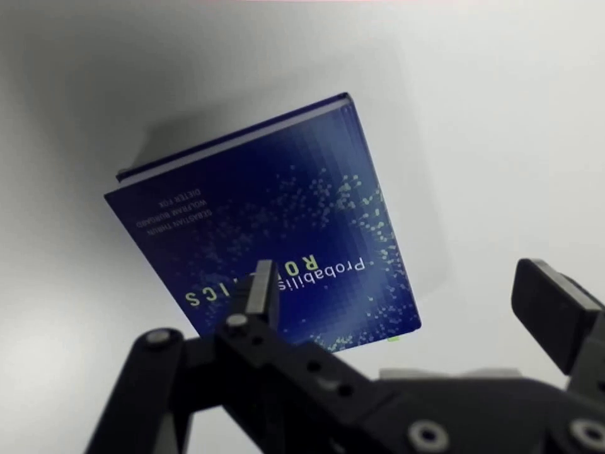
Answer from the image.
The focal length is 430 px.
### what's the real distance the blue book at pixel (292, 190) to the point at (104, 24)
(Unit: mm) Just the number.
181

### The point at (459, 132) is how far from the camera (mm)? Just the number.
353

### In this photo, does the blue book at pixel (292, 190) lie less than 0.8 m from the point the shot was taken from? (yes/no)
yes

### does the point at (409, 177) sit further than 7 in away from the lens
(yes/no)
yes

